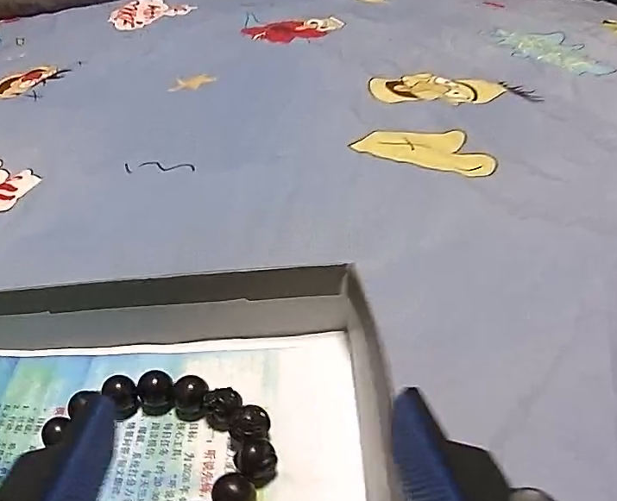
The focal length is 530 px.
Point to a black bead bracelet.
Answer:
[220, 465]

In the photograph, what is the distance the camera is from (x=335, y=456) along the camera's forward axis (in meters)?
0.173

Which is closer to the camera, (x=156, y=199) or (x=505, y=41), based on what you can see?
(x=156, y=199)

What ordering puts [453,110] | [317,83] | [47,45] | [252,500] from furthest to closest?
1. [47,45]
2. [317,83]
3. [453,110]
4. [252,500]

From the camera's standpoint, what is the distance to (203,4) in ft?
2.663

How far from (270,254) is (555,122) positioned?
0.281 metres

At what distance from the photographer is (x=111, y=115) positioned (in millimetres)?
452

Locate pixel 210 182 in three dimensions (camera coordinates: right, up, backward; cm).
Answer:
(-6.3, 4.4, -33.6)

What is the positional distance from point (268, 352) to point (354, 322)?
0.038 meters

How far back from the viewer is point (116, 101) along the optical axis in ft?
1.581

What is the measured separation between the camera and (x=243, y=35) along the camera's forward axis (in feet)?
2.110

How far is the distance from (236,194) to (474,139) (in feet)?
0.589

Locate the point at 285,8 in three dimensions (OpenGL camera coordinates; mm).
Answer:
(-29, 377, -765)

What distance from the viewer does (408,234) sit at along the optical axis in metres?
0.279

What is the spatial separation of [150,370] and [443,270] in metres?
0.144

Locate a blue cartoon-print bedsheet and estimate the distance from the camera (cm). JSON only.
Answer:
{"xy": [513, 223], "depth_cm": 28.4}

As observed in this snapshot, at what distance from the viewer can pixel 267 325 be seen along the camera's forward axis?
0.708 feet

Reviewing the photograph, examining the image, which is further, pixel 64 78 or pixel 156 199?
pixel 64 78

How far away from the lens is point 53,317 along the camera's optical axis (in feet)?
0.698

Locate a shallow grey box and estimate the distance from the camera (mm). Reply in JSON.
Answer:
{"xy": [99, 292], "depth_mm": 208}
